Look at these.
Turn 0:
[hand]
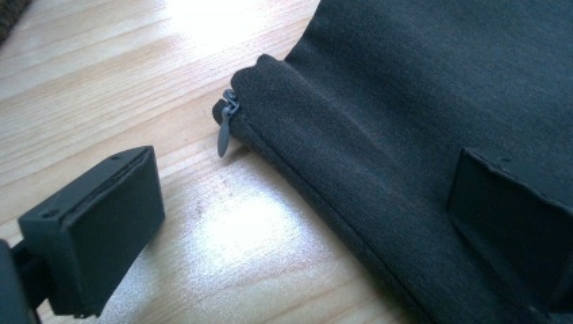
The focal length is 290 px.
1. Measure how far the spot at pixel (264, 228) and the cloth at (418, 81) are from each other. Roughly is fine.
0.07 meters
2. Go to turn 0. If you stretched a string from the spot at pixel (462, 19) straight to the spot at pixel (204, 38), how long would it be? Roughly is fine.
0.10 meters
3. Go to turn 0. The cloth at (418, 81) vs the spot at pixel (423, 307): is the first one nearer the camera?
No
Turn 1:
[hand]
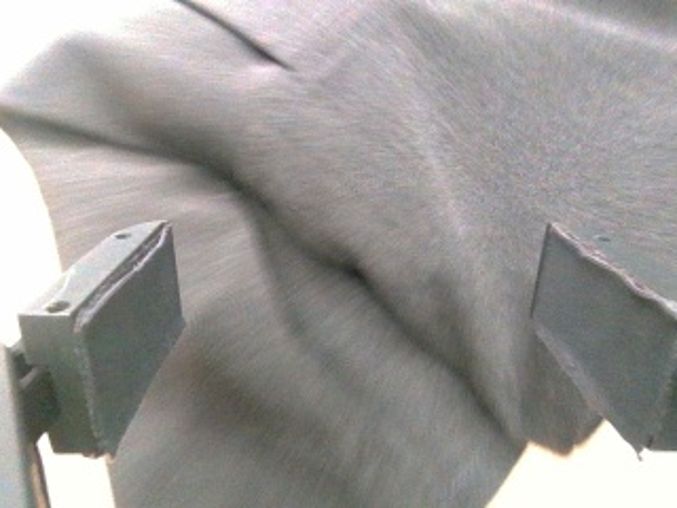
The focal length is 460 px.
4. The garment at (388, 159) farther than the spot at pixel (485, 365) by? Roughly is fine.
0.04 meters
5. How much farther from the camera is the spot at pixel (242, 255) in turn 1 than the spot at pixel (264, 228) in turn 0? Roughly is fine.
0.07 meters
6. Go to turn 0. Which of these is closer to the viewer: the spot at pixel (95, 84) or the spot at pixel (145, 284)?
The spot at pixel (145, 284)
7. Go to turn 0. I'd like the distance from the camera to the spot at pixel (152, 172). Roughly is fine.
0.08 meters
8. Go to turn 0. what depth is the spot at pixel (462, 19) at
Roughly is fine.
0.11 meters
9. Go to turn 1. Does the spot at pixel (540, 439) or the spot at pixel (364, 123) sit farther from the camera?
The spot at pixel (364, 123)
